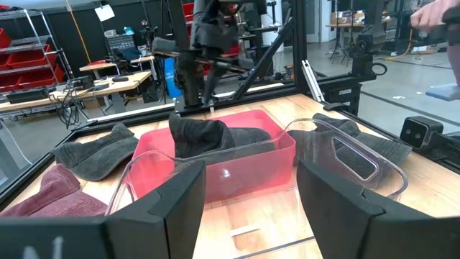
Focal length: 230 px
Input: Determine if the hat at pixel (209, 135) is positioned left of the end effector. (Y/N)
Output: Y
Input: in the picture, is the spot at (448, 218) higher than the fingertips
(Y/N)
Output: N
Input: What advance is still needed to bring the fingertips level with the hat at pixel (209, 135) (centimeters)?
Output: about 26 centimeters
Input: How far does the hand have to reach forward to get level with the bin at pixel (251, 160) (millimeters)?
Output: about 221 millimeters
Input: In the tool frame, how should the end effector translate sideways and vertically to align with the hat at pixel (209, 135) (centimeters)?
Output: 5 centimeters left; 8 centimeters down
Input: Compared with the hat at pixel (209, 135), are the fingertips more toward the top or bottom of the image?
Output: bottom
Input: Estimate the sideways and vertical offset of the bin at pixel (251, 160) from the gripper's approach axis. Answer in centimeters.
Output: 2 centimeters right; 11 centimeters down
